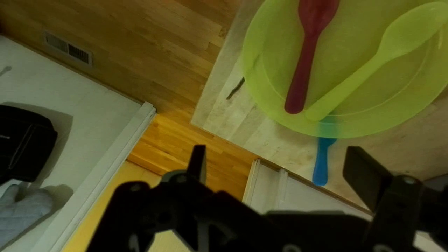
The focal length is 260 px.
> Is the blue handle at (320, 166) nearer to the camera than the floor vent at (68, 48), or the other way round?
The blue handle
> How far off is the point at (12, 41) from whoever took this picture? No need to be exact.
172 centimetres
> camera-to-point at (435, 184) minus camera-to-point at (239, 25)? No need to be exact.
7 centimetres
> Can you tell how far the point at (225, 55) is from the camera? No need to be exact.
30 centimetres
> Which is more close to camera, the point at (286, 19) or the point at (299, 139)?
The point at (286, 19)
